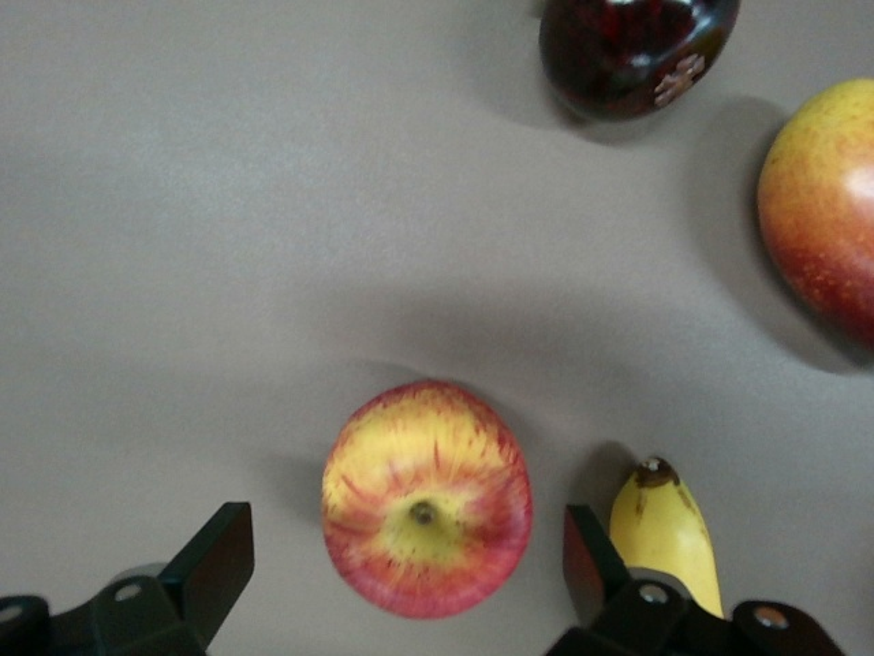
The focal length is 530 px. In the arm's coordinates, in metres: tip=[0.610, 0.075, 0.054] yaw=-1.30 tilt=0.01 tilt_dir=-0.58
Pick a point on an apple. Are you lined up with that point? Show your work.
Apple: at (426, 498)
Going straight down, the gripper lands at: (408, 534)
Offset right in the image ≈ 0.005 m
Offset up in the image ≈ 0.012 m
Image right, in the arm's axes = (cos(yaw), sin(yaw)) = (cos(-1.30), sin(-1.30)) = (0.267, -0.964)
Image up, in the arm's axes = (-sin(yaw), cos(yaw)) = (0.964, 0.267)
Move = offset right × image right + offset up × image up = 0.005 × (0.267, -0.964) + 0.012 × (0.964, 0.267) = (0.013, -0.002) m
Target = tip + move = (0.610, 0.075) + (0.013, -0.002) = (0.623, 0.073) m
Distance to move = √(0.013² + (-0.002)²) = 0.013 m
Lined up (within 0.02 m)? 0.013 < 0.02, so yes
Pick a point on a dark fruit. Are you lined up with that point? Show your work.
Dark fruit: at (631, 49)
Going straight down, the gripper lands at: (408, 534)
Offset right in the image ≈ 0.071 m
Offset up in the image ≈ 0.147 m
Image right, in the arm's axes = (cos(yaw), sin(yaw)) = (cos(-1.30), sin(-1.30)) = (0.267, -0.964)
Image up, in the arm's axes = (-sin(yaw), cos(yaw)) = (0.964, 0.267)
Move = offset right × image right + offset up × image up = 0.071 × (0.267, -0.964) + 0.147 × (0.964, 0.267) = (0.161, -0.029) m
Target = tip + move = (0.610, 0.075) + (0.161, -0.029) = (0.771, 0.046) m
Distance to move = √(0.161² + (-0.029)²) = 0.164 m
Lined up (within 0.02 m)? 0.164 ≥ 0.02, so no
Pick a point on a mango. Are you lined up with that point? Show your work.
Mango: at (826, 205)
Going straight down, the gripper lands at: (408, 534)
Offset right in the image ≈ 0.139 m
Offset up in the image ≈ 0.100 m
Image right, in the arm's axes = (cos(yaw), sin(yaw)) = (cos(-1.30), sin(-1.30)) = (0.267, -0.964)
Image up, in the arm's axes = (-sin(yaw), cos(yaw)) = (0.964, 0.267)
Move = offset right × image right + offset up × image up = 0.139 × (0.267, -0.964) + 0.100 × (0.964, 0.267) = (0.134, -0.107) m
Target = tip + move = (0.610, 0.075) + (0.134, -0.107) = (0.744, -0.032) m
Distance to move = √(0.134² + (-0.107)²) = 0.171 m
Lined up (within 0.02 m)? 0.171 ≥ 0.02, so no
